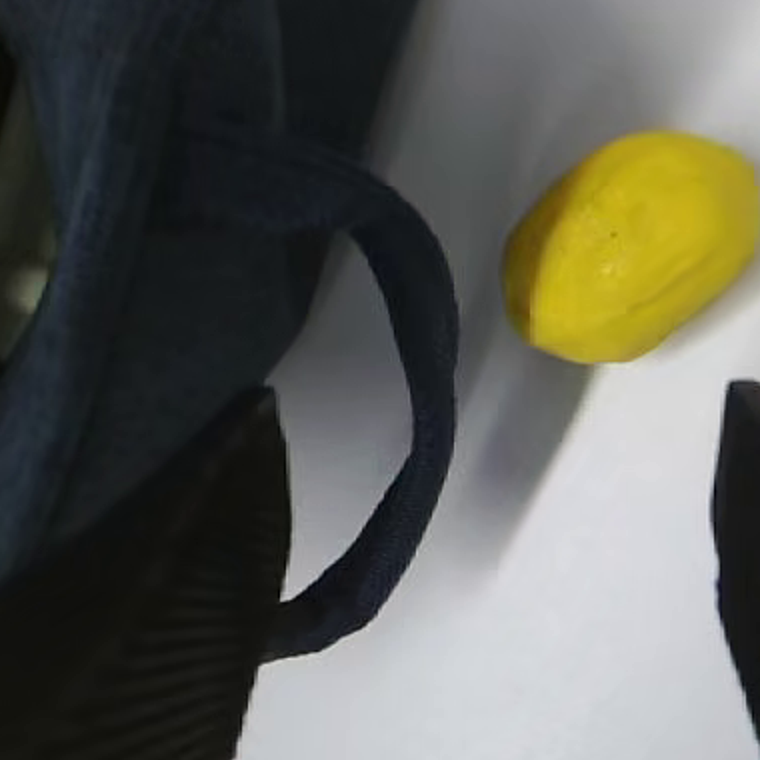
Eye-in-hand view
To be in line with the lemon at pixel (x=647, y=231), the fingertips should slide 3.7 cm to the right.
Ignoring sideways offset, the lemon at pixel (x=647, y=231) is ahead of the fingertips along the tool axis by 10.6 cm.
